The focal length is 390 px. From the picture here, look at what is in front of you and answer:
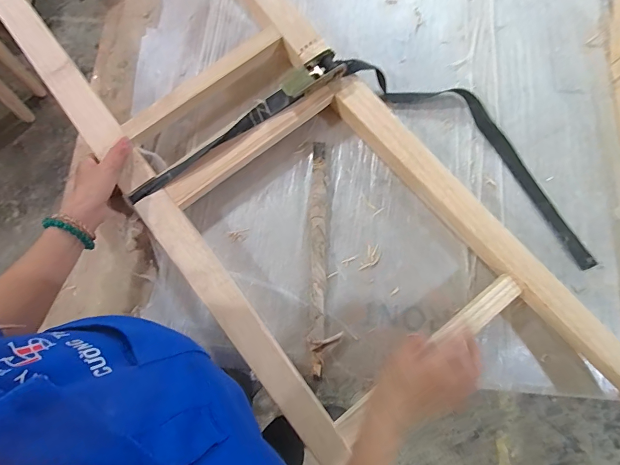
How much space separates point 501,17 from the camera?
65.3 cm

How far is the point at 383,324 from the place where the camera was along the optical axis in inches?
21.32

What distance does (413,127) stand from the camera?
60.9 cm

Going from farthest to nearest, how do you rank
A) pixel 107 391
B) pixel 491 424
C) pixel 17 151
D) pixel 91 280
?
pixel 17 151, pixel 491 424, pixel 91 280, pixel 107 391

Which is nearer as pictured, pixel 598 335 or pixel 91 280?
pixel 598 335

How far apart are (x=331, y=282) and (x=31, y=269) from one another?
1.214 feet

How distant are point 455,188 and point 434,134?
115mm

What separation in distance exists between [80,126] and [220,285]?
32.3cm

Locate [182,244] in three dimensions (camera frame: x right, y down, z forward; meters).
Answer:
(-0.176, 0.016, 0.532)

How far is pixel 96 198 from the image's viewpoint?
0.49 m

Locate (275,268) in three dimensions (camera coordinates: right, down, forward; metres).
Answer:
(-0.050, 0.052, 0.555)

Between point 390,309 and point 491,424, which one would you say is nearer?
point 390,309

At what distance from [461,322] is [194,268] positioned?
36.0 centimetres

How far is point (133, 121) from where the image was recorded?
21.86 inches

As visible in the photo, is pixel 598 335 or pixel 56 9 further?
pixel 56 9

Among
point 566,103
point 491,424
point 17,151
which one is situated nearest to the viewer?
point 566,103

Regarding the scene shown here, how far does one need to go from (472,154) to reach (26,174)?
4.761 feet

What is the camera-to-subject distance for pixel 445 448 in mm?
1176

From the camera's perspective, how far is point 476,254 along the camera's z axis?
0.56 meters

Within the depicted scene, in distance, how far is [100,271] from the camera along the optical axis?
1.839ft

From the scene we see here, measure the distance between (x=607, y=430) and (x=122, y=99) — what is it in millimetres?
1547

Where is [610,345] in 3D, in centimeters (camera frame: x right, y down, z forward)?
(36.0, 13.6, 46.3)

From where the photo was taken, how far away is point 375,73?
598 mm
